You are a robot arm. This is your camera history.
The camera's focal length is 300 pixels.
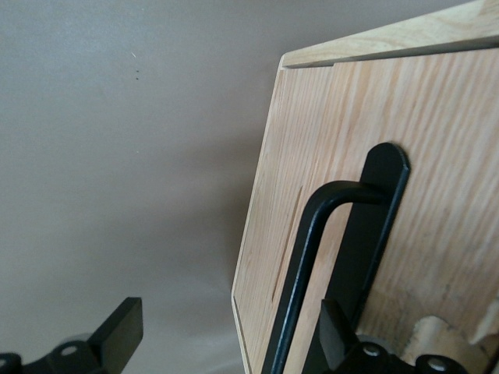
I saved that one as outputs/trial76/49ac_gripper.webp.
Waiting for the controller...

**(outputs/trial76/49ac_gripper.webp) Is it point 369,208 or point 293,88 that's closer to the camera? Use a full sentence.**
Comparing point 369,208 and point 293,88, the smaller distance from the camera belongs to point 369,208.

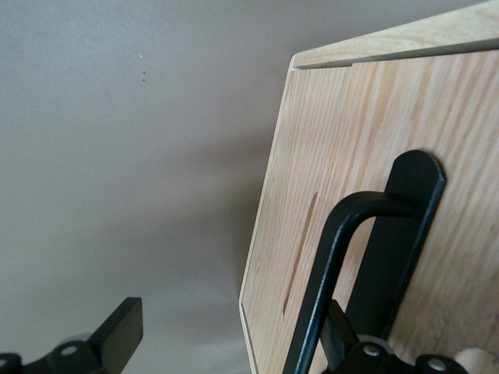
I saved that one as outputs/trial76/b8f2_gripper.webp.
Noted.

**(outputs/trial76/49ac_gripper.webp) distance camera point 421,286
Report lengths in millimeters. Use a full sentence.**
Point 421,286 is at a depth of 111 millimeters.

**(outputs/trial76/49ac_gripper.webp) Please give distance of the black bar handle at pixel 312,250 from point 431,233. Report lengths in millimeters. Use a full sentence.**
The distance from the black bar handle at pixel 312,250 to point 431,233 is 46 millimeters.

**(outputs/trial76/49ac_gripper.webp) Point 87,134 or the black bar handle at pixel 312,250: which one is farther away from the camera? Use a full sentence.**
Of point 87,134 and the black bar handle at pixel 312,250, the more remote from the camera is point 87,134.

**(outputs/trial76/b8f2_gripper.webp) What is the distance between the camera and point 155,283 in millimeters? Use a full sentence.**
The camera depth at point 155,283 is 400 millimeters.

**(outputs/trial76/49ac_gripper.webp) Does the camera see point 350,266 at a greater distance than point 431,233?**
Yes.

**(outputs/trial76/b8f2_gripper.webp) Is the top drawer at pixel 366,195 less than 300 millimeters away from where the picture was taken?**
Yes.

